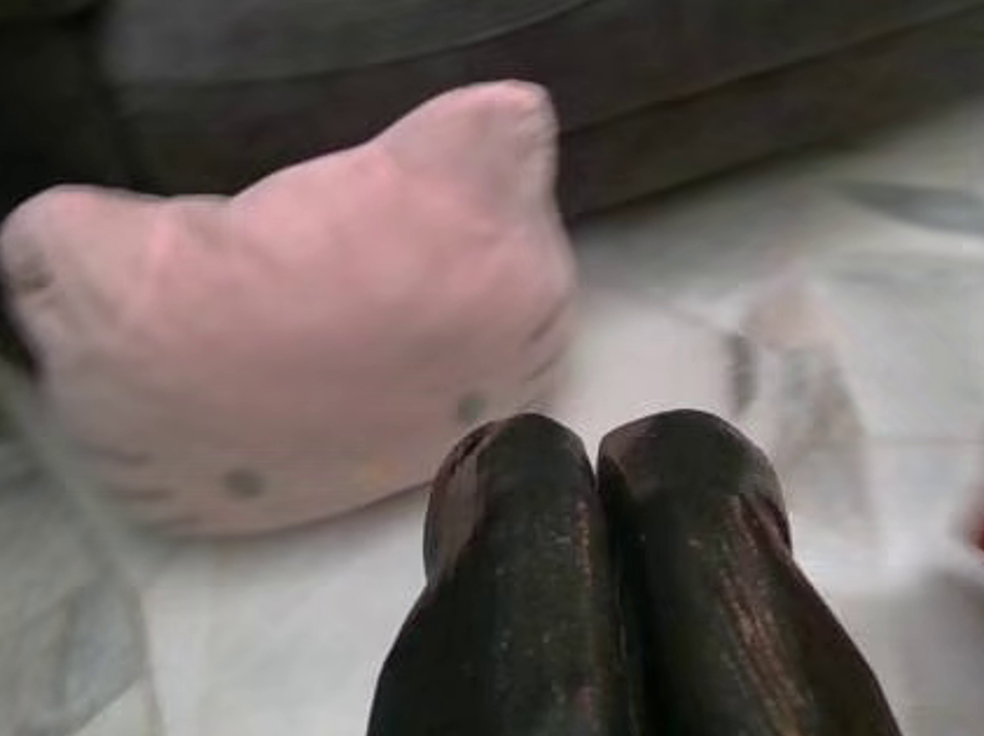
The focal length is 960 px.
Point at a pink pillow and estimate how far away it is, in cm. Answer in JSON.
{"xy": [272, 353], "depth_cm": 66.9}
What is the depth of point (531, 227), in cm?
73.7
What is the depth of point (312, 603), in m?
0.83
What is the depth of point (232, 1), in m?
0.63
